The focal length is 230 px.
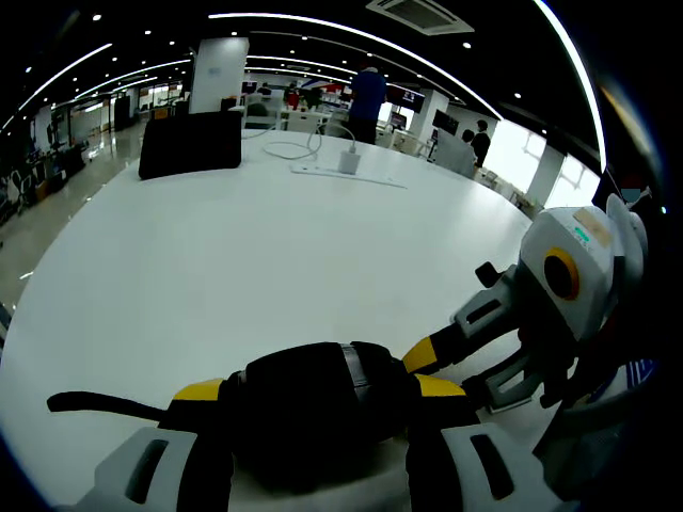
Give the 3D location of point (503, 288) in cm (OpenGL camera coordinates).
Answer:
(13.2, -1.4, -13.6)

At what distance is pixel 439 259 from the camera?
294 millimetres

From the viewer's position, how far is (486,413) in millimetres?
136

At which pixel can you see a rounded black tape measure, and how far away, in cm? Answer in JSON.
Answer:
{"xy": [303, 411], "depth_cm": 6.2}

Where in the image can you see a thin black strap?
[100, 405]

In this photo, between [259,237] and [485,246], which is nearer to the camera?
[259,237]

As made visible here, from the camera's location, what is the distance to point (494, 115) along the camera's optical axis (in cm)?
384.1

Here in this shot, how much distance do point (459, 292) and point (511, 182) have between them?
5.982 metres

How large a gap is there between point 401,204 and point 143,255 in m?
0.432

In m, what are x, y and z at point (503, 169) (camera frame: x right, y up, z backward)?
(4.344, 2.542, -4.029)

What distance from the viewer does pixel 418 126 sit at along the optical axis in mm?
4624

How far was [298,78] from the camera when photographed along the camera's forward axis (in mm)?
4207

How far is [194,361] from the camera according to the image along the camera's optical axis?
134mm

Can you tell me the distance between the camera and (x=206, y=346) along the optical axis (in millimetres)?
146

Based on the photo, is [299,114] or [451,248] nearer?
[451,248]

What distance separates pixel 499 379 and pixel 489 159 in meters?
6.599

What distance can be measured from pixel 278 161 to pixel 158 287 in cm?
40.5

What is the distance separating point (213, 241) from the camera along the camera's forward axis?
0.754 ft

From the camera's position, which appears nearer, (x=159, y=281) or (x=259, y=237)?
(x=159, y=281)
